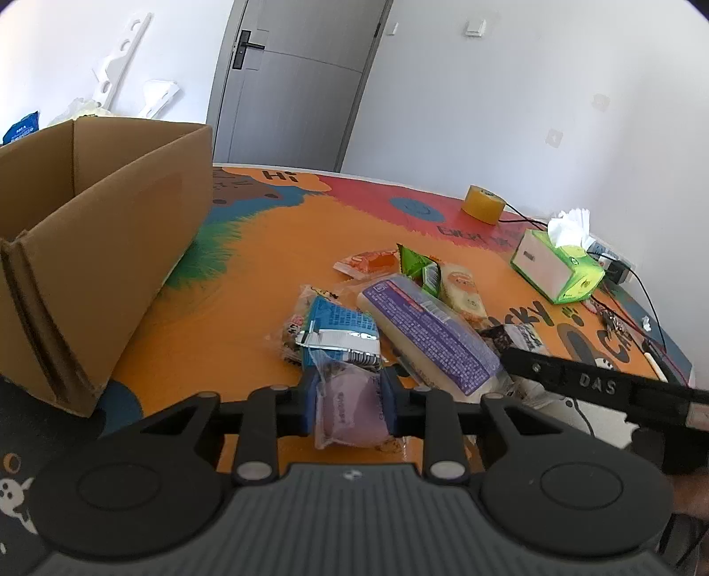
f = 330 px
The depth of the spot at (281, 79) is 4.9ft.
From where the picture was taken, the spot at (163, 90) is about 3.9ft away.
Relative to the camera, the spot at (149, 408) sits at a depth of 0.4ft.
Between the spot at (172, 319) and the spot at (409, 131), the nearer to the camera turns out to be the spot at (172, 319).
Taking depth into account, the spot at (172, 319) and the spot at (281, 79) are 5.9ft apart.
